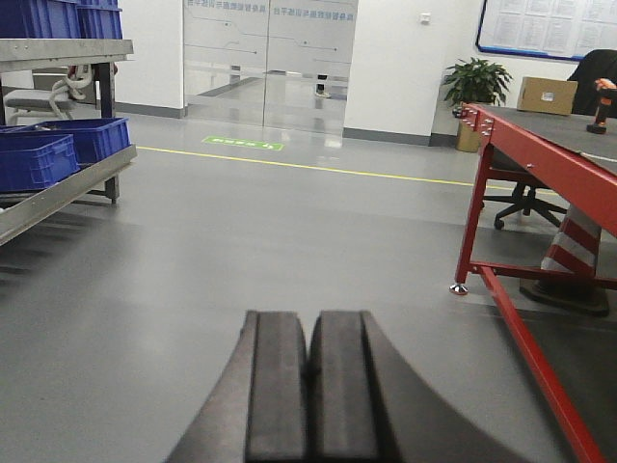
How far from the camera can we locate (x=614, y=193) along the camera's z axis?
1073 mm

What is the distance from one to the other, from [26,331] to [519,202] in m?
2.760

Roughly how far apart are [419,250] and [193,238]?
3.913 ft

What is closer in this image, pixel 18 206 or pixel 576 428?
pixel 576 428

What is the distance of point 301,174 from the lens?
3757mm

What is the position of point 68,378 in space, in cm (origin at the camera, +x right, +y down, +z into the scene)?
(-71.2, 48.1, 142.4)

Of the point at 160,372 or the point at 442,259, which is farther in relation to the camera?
the point at 442,259

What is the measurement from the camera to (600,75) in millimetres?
2963

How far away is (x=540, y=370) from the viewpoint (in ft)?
4.668

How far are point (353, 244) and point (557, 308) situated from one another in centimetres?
99.0

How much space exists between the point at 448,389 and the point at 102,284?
137.3cm

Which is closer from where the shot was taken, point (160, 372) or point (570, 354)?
point (160, 372)

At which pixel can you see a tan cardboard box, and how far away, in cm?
(547, 95), 222.4 cm

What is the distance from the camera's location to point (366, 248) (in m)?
2.505

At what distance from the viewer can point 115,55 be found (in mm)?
2297

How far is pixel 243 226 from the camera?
104.09 inches

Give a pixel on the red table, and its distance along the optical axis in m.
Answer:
(540,154), 1.479 m

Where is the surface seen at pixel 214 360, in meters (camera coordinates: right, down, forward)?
(-0.307, 0.469, 1.558)

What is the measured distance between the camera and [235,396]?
8.7 cm
